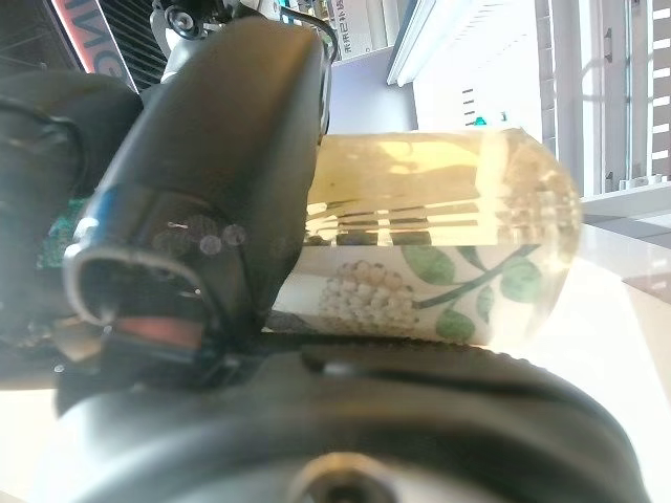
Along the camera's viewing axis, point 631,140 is 37.2 centimetres out.
